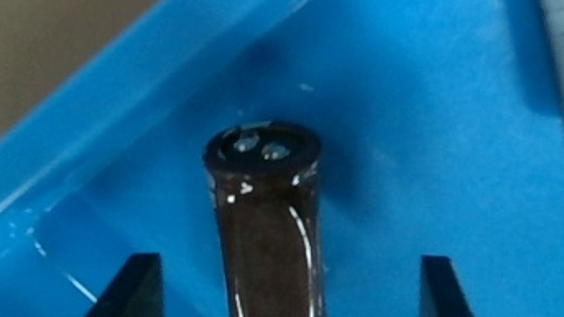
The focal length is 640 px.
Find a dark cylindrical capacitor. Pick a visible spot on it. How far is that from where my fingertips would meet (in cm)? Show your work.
Where the fingertips would meet: pixel (289, 305), depth ≈ 16.4 cm
Dark cylindrical capacitor: pixel (270, 242), depth ≈ 15.5 cm
Forward = object depth - fingertip depth = 15.5 - 16.4 = -0.9 cm
Right of the fingertips ≈ -0.4 cm
Down from the fingertips ≈ -1.9 cm
Straight-line distance = sqrt(forward^2 + right^2 + down^2) = sqrt((-0.9)^2 + (-0.4)^2 + (-1.9)^2) = 2.1 cm
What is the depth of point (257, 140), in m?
0.163
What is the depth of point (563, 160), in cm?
17.5
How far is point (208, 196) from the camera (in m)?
0.182
